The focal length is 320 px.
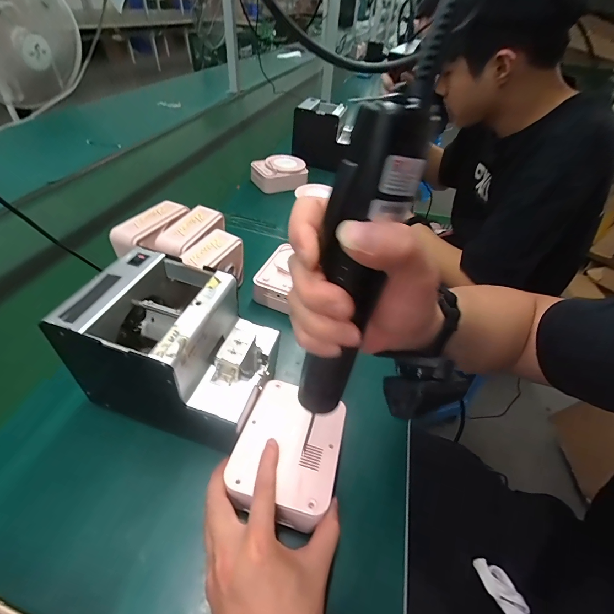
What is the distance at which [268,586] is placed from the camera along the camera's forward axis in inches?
8.62

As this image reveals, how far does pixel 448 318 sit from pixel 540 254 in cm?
43.1

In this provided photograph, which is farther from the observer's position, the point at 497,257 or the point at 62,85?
the point at 62,85

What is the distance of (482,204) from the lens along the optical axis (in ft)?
2.280

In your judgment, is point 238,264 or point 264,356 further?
point 238,264

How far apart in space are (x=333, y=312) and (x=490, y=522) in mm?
430

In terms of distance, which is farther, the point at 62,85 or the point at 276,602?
the point at 62,85

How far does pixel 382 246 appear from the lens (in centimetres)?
14.5

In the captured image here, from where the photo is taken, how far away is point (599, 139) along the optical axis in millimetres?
445

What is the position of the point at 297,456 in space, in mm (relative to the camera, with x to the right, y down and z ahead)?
(-9, 144, 306)

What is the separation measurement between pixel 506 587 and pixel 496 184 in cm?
64.3

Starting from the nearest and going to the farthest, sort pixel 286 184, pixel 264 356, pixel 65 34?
pixel 264 356
pixel 286 184
pixel 65 34

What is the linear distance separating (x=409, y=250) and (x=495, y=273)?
538mm

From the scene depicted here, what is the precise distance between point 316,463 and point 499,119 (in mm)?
698

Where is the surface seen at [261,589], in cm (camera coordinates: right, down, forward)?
(-3.1, 19.4, 21.8)

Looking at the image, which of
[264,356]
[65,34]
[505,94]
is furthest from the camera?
[65,34]

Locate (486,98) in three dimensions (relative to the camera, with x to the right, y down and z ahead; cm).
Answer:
(31.8, -36.7, 56.1)

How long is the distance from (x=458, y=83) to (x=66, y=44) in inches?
54.30

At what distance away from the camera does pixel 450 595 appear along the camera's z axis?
382mm

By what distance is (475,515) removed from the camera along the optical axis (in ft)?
1.393

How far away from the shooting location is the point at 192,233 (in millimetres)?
468

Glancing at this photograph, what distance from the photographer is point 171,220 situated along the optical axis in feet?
1.611

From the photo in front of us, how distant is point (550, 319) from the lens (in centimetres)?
30.8
